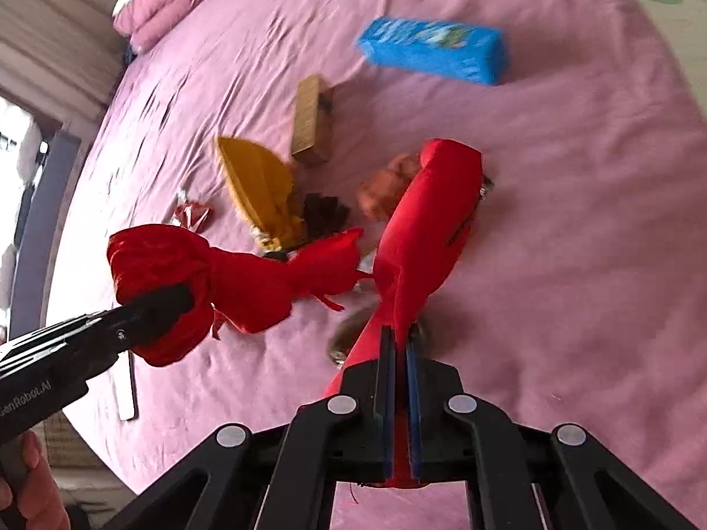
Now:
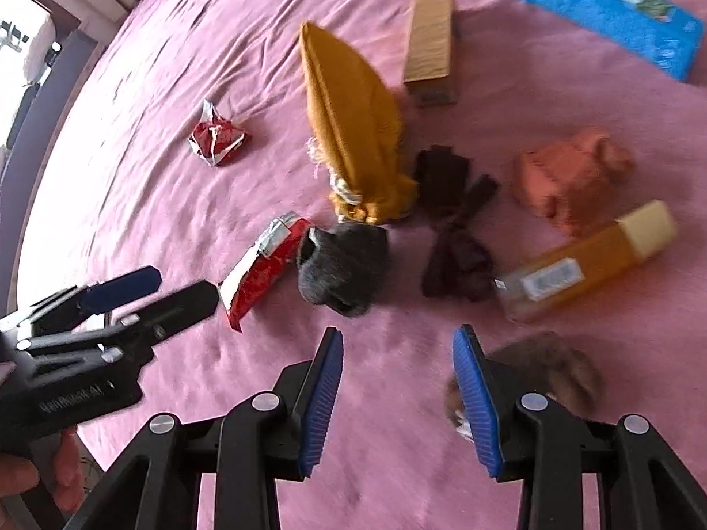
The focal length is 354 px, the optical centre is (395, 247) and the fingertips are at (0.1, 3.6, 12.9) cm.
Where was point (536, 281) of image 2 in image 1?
[367, 263]
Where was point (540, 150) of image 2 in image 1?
[371, 179]
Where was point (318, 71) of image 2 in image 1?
[230, 166]
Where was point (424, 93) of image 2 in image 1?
[305, 159]
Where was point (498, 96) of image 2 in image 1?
[354, 147]
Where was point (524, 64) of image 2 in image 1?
[371, 118]
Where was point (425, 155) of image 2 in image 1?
[305, 201]
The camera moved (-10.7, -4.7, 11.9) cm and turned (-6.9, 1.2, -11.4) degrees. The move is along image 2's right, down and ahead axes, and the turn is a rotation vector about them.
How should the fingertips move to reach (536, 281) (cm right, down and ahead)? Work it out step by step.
In image 1: (367, 263)
Lens distortion: small
Without the rotation = (367, 263) rotated by (6.9, -1.2, 11.4) degrees = (361, 214)
Disparity in x = 361 - 536 = -175 px
Pixels from centre = 361 - 395 = -34 px
Depth = (focal length * move right - pixels from centre * move ahead) / disparity = (354 * (-10.7) - (-34) * 11.9) / (-175) = (-3787.8 - (-404.6)) / (-175) = -3383.2 / (-175) = 19.3 cm
Right of the camera: about 8.2 cm
Down from the camera: about 2.0 cm
From the fingertips = (right, down, depth) - fingertips = (8.2, 2.0, 19.3) - (0.1, 3.6, 12.9) = (8.1, -1.6, 6.4) cm
Would closing now pinch that exact spot? no
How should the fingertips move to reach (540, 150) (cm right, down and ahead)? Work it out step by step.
In image 1: (371, 179)
Lens distortion: too large to triangulate
Depth: about 20.6 cm
Right of the camera: about 9.3 cm
Down from the camera: about -6.2 cm
From the fingertips = (right, down, depth) - fingertips = (9.3, -6.2, 20.6) - (0.1, 3.6, 12.9) = (9.2, -9.8, 7.7) cm
Would closing now pinch that exact spot? no
